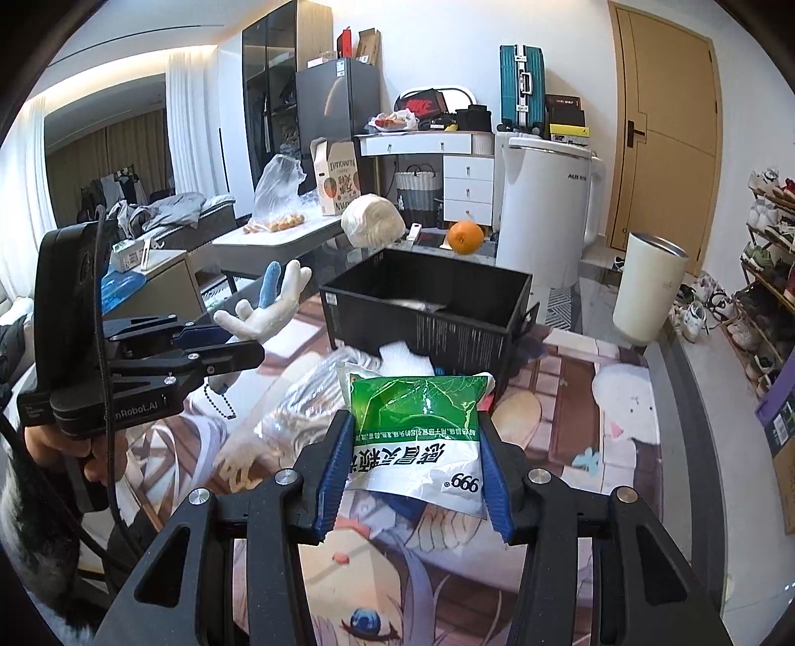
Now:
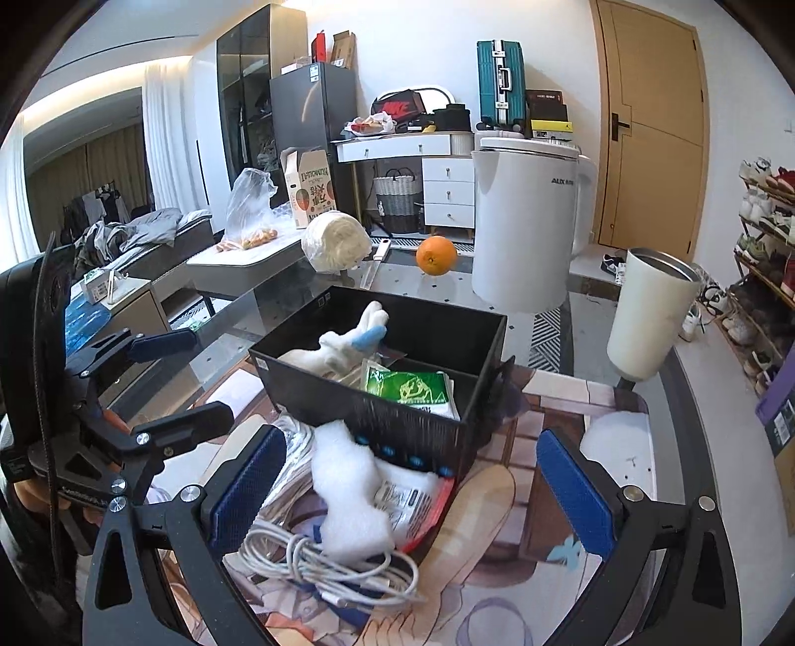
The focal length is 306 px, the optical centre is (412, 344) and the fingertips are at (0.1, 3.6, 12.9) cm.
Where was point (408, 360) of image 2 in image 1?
[447, 310]
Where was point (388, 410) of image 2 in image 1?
[447, 326]
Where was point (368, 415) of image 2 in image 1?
[428, 334]
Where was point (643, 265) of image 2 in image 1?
[642, 243]
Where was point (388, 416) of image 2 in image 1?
[446, 332]
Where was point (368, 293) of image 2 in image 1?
[417, 254]
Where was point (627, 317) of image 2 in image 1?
[629, 286]
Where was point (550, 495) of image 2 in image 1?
[570, 416]
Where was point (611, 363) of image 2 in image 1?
[615, 327]
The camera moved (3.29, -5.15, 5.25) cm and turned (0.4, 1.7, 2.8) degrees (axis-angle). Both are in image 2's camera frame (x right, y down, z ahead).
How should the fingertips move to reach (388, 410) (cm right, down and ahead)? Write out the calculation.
Same point in image 1: (447, 326)
Lens distortion: small
Without the rotation = (447, 326) rotated by (-0.4, -1.7, -2.8) degrees = (437, 327)
Parallax in y = 327 - 410 = -83 px
Pixels from centre = 327 - 344 = -17 px
Depth = (focal length * move down - pixels from centre * move ahead) / parallax = (306 * (-5.15) - (-17) * 5.25) / (-83) = (-1575.9 - (-89.25)) / (-83) = -1486.65 / (-83) = 17.9 cm
Right of the camera = (x - centre x) * depth / focal length = (388 - 412) * 17.9 / 306 = -1.4 cm
Down from the camera = (y - centre y) * depth / focal length = (410 - 344) * 17.9 / 306 = 3.9 cm
Offset = (right, down, depth) - fingertips = (-1.4, 3.9, 17.9) - (0.1, 3.6, 12.9) = (-1.5, 0.3, 5.0) cm
Between the fingers? no
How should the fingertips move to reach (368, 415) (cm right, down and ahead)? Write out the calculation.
Same point in image 1: (428, 334)
Lens distortion: small
Without the rotation = (428, 334) rotated by (-0.4, -1.7, -2.8) degrees = (418, 336)
Parallax in y = 336 - 415 = -79 px
Pixels from centre = 336 - 344 = -8 px
Depth = (focal length * move down - pixels from centre * move ahead) / parallax = (306 * (-5.15) - (-8) * 5.25) / (-79) = (-1575.9 - (-42)) / (-79) = -1533.9 / (-79) = 19.4 cm
Right of the camera: about -2.8 cm
Down from the camera: about 4.7 cm
Offset = (right, down, depth) - fingertips = (-2.8, 4.7, 19.4) - (0.1, 3.6, 12.9) = (-2.9, 1.1, 6.5) cm
Between the fingers? no
